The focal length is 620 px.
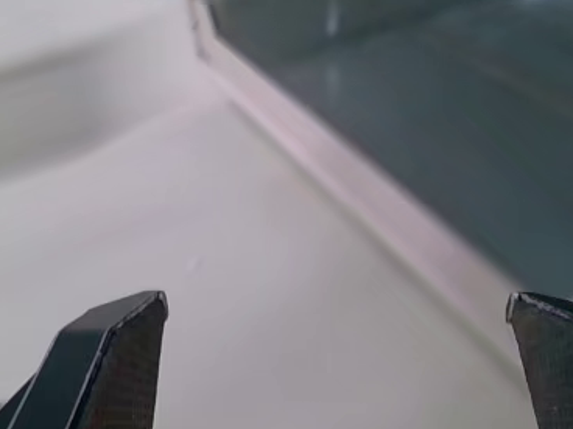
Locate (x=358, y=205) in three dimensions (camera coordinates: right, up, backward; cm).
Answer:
(2.9, 0.3, -25.6)

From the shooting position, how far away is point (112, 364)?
0.071 meters

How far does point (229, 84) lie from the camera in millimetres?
324

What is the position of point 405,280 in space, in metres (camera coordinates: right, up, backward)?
(0.043, -0.024, -0.226)

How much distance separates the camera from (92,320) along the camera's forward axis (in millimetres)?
80

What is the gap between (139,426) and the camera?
0.261 ft

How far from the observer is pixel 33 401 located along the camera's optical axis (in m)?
0.063

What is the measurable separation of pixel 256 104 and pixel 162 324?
0.225 meters

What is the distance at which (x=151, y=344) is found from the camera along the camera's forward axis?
0.090 metres

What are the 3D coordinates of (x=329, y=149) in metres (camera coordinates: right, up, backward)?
(0.018, 0.027, -0.267)

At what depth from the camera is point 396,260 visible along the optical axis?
234mm

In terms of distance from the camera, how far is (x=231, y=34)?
1.032 ft

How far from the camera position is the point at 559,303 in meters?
0.090
